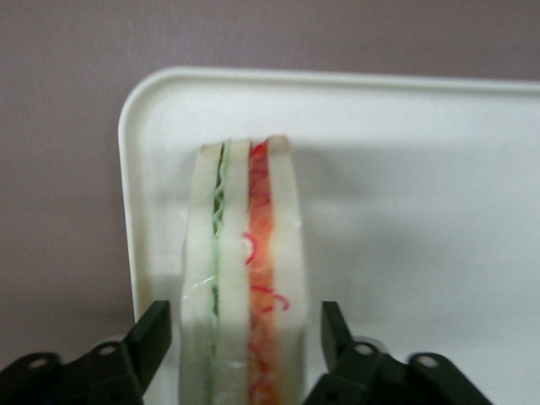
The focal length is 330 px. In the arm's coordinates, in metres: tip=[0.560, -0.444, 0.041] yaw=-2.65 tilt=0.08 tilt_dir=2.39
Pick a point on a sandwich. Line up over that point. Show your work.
Sandwich: at (244, 278)
Where the gripper would land: (248, 311)
Gap right in the image ≈ 0.000 m
Gap up in the image ≈ 0.030 m
Image right, in the arm's axes = (cos(yaw), sin(yaw)) = (cos(-2.65), sin(-2.65)) = (-0.882, -0.472)
Image up, in the arm's axes = (-sin(yaw), cos(yaw)) = (0.472, -0.882)
Move = gap right * image right + gap up * image up = 0.000 * (-0.882, -0.472) + 0.030 * (0.472, -0.882) = (0.014, -0.026) m
New position = tip + move = (0.560, -0.444) + (0.014, -0.026) = (0.574, -0.470) m
Length of the move = sqrt(0.014^2 + (-0.026)^2) = 0.030 m
Lined up before the move (within 0.02 m)? 0.030 >= 0.02, so no
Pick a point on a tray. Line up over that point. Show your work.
Tray: at (404, 169)
Where the gripper would land: (248, 311)
Gap right in the image ≈ 0.088 m
Gap up in the image ≈ 0.066 m
Image right, in the arm's axes = (cos(yaw), sin(yaw)) = (cos(-2.65), sin(-2.65)) = (-0.882, -0.472)
Image up, in the arm's axes = (-sin(yaw), cos(yaw)) = (0.472, -0.882)
Move = gap right * image right + gap up * image up = 0.088 * (-0.882, -0.472) + 0.066 * (0.472, -0.882) = (-0.046, -0.100) m
New position = tip + move = (0.560, -0.444) + (-0.046, -0.100) = (0.514, -0.544) m
Length of the move = sqrt((-0.046)^2 + (-0.100)^2) = 0.110 m
Lined up before the move (within 0.02 m)? 0.110 >= 0.02, so no
